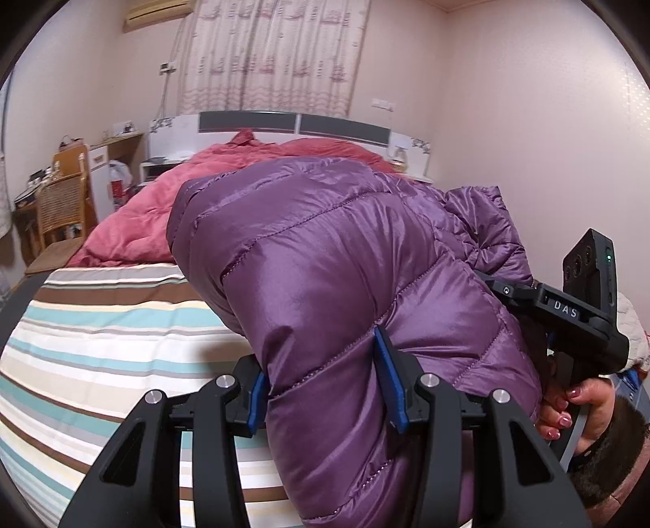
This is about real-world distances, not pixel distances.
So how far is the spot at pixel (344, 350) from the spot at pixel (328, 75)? Looks like 253cm.
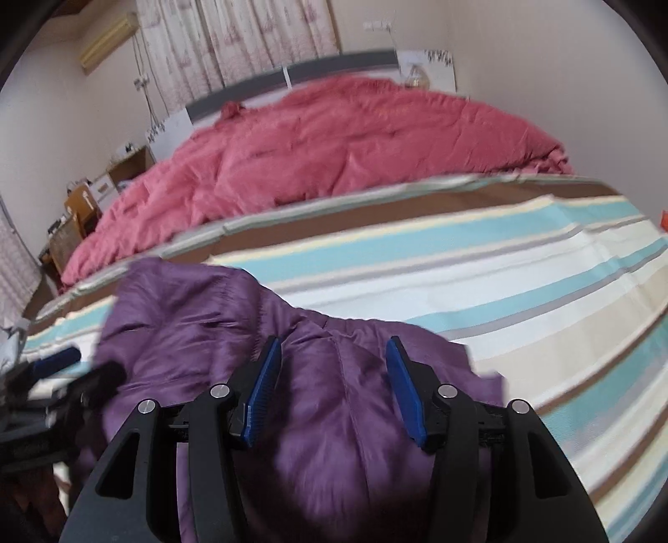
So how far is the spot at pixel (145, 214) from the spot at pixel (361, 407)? Looks like 69cm.
